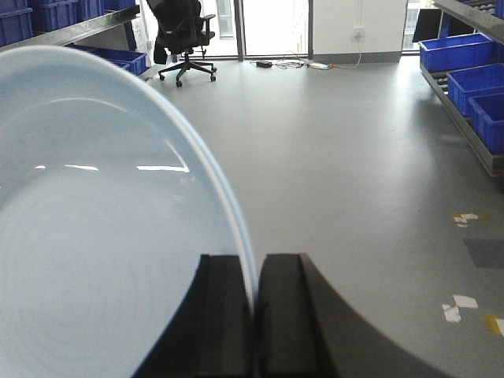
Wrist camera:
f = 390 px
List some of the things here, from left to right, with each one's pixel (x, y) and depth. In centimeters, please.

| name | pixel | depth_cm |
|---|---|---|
| blue plastic crate | [15, 26] | 201.0 |
| blue plastic crate | [49, 17] | 225.5 |
| metal shelf rack | [75, 32] | 253.9 |
| blue plastic crate | [462, 51] | 288.1 |
| blue plastic crate | [466, 83] | 240.8 |

